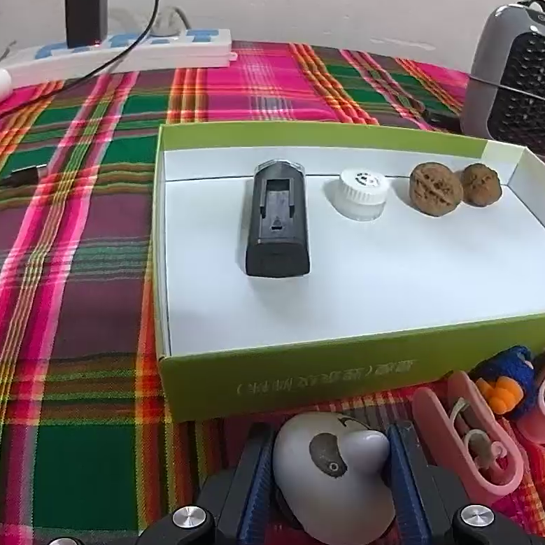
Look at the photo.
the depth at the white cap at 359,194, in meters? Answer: ~0.209 m.
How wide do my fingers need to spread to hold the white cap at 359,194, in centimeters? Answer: ~2.7 cm.
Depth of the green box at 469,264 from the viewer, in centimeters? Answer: ~21.7 cm.
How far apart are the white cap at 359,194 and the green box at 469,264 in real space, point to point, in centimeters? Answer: ~6.7 cm.
